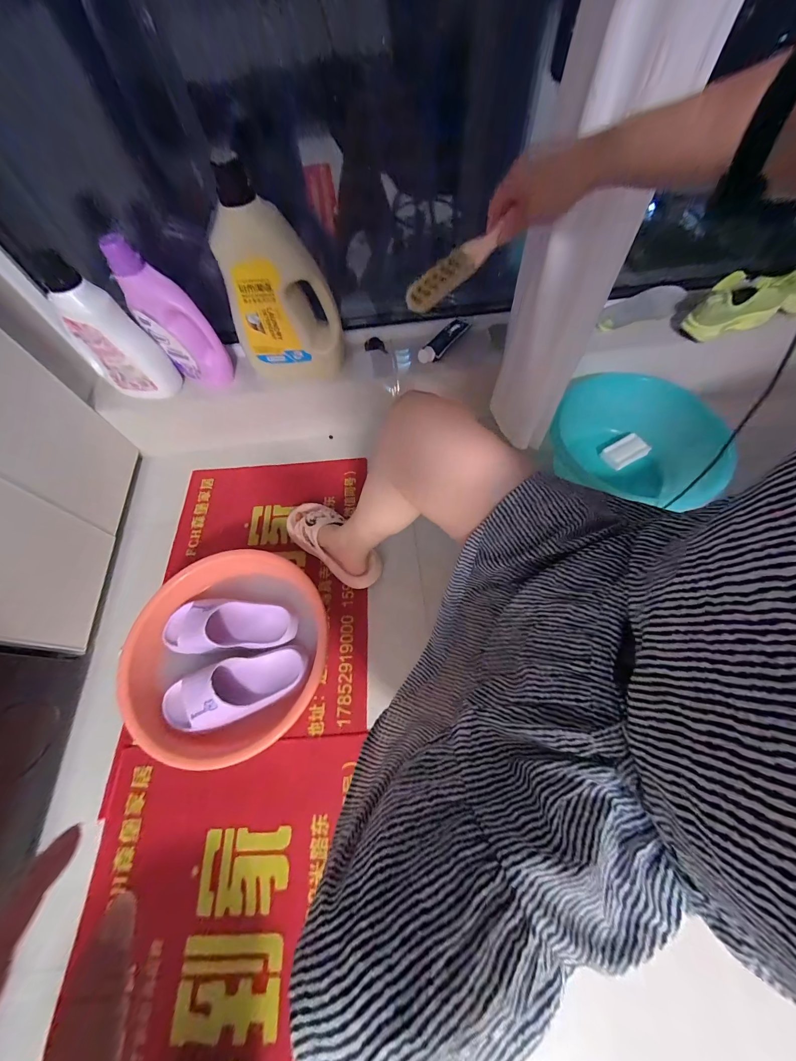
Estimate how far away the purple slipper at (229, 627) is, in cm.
66.4
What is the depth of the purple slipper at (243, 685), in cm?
60.8
